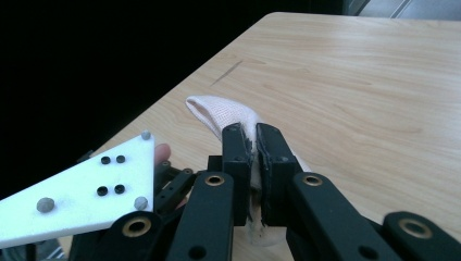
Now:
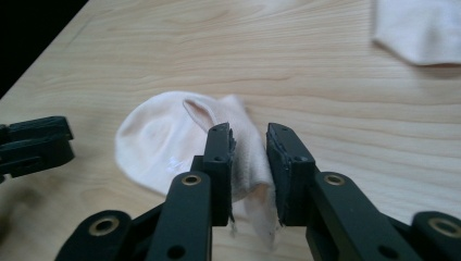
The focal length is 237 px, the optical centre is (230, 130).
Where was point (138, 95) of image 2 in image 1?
hidden
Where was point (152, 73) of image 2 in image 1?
[329, 166]
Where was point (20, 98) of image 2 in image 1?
[166, 120]
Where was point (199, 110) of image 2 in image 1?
moved
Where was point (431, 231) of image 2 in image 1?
on the gripper
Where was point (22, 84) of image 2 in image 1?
[167, 104]
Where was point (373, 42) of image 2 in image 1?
out of view
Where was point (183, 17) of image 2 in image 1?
[358, 112]
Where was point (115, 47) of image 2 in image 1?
[276, 111]
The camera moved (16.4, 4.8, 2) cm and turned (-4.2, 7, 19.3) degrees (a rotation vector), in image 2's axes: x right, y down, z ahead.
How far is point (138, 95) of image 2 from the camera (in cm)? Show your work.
Match in image 1: hidden, so can't triangulate
Estimated depth ≈ 24.2 cm
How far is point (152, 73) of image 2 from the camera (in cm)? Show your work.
Match in image 1: (329, 166)
Lens distortion: small
Corrected for the turn = (329, 166) rotated by (4.2, -7, -19.3) degrees = (300, 119)
Parallax in x = 300 − 152 = 148 px
Pixels from centre = 300 − 230 = 70 px
Depth = (focal length × move right − pixels from centre × move ahead) ÷ parallax = (237 × 16.4 − 70 × 2) ÷ 148 = (3886.8 − 140) ÷ 148 = 3746.8 ÷ 148 = 25.3 cm
